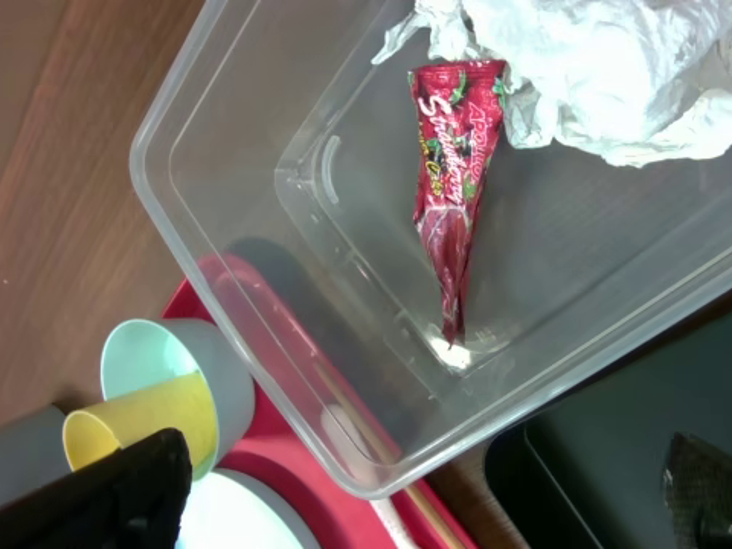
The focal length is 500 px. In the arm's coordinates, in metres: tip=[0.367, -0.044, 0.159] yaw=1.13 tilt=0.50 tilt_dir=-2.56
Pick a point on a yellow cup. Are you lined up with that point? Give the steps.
Yellow cup: at (113, 424)
Spot straight below the gripper: (569, 292)
Error right in the picture ≈ -0.236 m
Error up in the picture ≈ -0.084 m
Picture right, in the arm's axes = (cos(yaw), sin(yaw)) = (cos(1.13), sin(1.13)) = (0.427, 0.904)
Picture up, in the arm's axes = (-sin(yaw), cos(yaw)) = (-0.904, 0.427)
Move = error right · picture right + error up · picture up = -0.236 · (0.427, 0.904) + (-0.084) · (-0.904, 0.427) = (-0.025, -0.249) m
Target = tip + move = (0.367, -0.044) + (-0.025, -0.249) = (0.342, -0.293) m
Distance to move = √((-0.025)² + (-0.249)²) = 0.250 m
Lined up (within 0.02 m)? 0.250 ≥ 0.02, so no
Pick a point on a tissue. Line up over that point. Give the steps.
Tissue: at (648, 78)
Spot straight below the gripper: (569, 292)
Error right in the picture ≈ 0.031 m
Error up in the picture ≈ 0.084 m
Picture right, in the arm's axes = (cos(yaw), sin(yaw)) = (cos(1.13), sin(1.13)) = (0.427, 0.904)
Picture up, in the arm's axes = (-sin(yaw), cos(yaw)) = (-0.904, 0.427)
Move = error right · picture right + error up · picture up = 0.031 · (0.427, 0.904) + 0.084 · (-0.904, 0.427) = (-0.063, 0.064) m
Target = tip + move = (0.367, -0.044) + (-0.063, 0.064) = (0.304, 0.020) m
Distance to move = √((-0.063)² + 0.064²) = 0.090 m
Already lined up (within 0.02 m)? 0.090 ≥ 0.02, so no
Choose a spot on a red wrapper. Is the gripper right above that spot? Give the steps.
Red wrapper: at (455, 89)
Spot straight below the gripper: (569, 292)
Error right in the picture ≈ -0.051 m
Error up in the picture ≈ 0.094 m
Picture right, in the arm's axes = (cos(yaw), sin(yaw)) = (cos(1.13), sin(1.13)) = (0.427, 0.904)
Picture up, in the arm's axes = (-sin(yaw), cos(yaw)) = (-0.904, 0.427)
Move = error right · picture right + error up · picture up = -0.051 · (0.427, 0.904) + 0.094 · (-0.904, 0.427) = (-0.107, -0.006) m
Target = tip + move = (0.367, -0.044) + (-0.107, -0.006) = (0.260, -0.050) m
Distance to move = √((-0.107)² + (-0.006)²) = 0.107 m
Lined up (within 0.02 m)? 0.107 ≥ 0.02, so no
